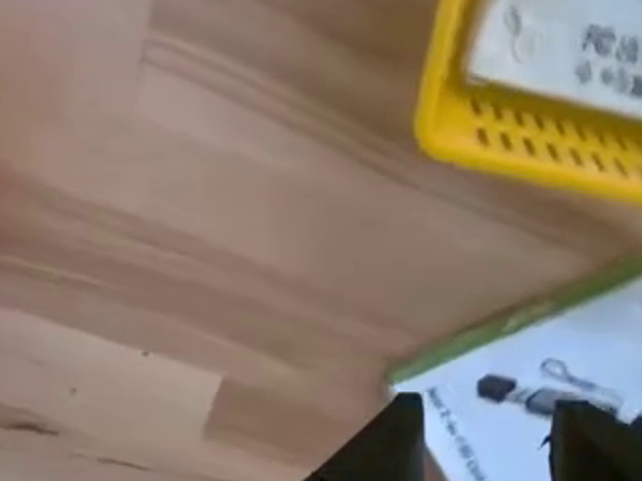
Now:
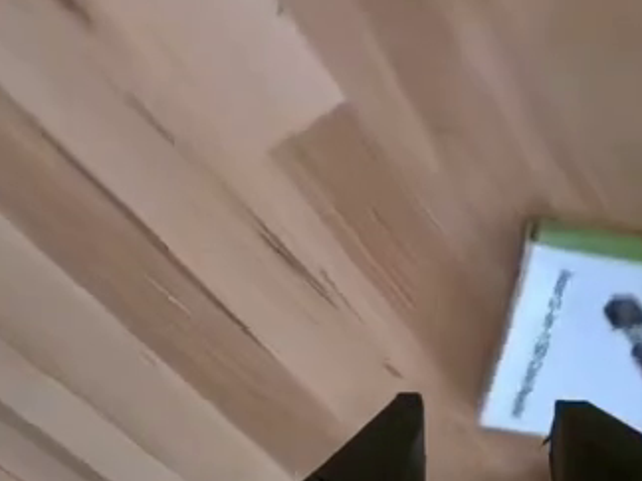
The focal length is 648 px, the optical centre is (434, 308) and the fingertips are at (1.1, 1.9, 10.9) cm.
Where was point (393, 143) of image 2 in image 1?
[261, 379]
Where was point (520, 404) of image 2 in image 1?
out of view
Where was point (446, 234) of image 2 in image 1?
[332, 411]
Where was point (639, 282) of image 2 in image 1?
[486, 361]
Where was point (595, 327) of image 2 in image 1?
[486, 410]
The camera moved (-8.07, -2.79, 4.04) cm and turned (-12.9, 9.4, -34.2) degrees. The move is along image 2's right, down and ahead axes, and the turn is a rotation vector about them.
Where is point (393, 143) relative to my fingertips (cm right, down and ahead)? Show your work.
Same point in image 1: (261, 379)
Lens distortion: small
With the camera's turn undone = (261, 379) rotated by (12.9, -9.4, 34.2) degrees = (175, 89)
Disparity in x = 175 - 393 = -218 px
Pixels from centre = 175 - 434 = -259 px
Depth = (focal length * move right - pixels from centre * move ahead) / disparity = (648 * (-8.07) - (-259) * 4.04) / (-218) = (-5229.36 - (-1046.36)) / (-218) = -4183 / (-218) = 19.2 cm
Right of the camera = (x - centre x) * depth / focal length = (393 - 434) * 19.2 / 648 = -1.2 cm
Down from the camera = (y - centre y) * depth / focal length = (143 - 308) * 19.2 / 648 = -4.9 cm
From the fingertips = (right, down, depth) - fingertips = (-1.2, -4.9, 19.2) - (1.1, 1.9, 10.9) = (-2.3, -6.8, 8.3) cm
Between the fingers? no
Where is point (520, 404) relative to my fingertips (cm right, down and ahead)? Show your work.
Same point in image 1: out of view, so can't triangulate
Depth: about 23.6 cm
Right of the camera = (x - centre x) * depth / focal length = (520 - 434) * 23.6 / 648 = 3.1 cm
Down from the camera = (y - centre y) * depth / focal length = (404 - 308) * 23.6 / 648 = 3.5 cm
From the fingertips = (right, down, depth) - fingertips = (3.1, 3.5, 23.6) - (1.1, 1.9, 10.9) = (2.0, 1.6, 12.7) cm
Between the fingers? no
